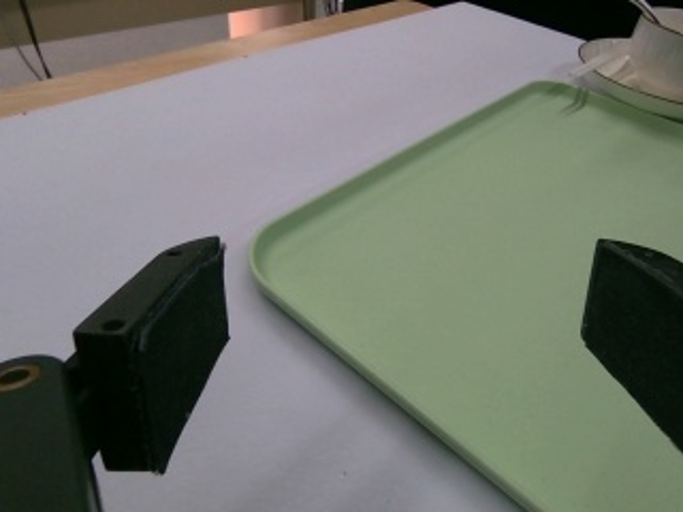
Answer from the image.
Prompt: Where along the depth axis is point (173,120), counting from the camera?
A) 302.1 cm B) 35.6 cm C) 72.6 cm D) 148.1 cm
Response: B) 35.6 cm

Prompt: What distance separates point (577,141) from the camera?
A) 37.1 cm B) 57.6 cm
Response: A) 37.1 cm

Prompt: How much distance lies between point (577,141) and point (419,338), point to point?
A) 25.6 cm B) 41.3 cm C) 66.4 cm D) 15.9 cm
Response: A) 25.6 cm

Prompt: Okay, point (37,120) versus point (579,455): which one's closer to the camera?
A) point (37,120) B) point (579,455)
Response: B) point (579,455)

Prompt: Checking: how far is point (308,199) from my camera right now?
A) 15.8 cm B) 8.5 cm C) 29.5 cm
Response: C) 29.5 cm

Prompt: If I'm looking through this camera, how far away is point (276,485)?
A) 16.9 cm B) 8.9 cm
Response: A) 16.9 cm

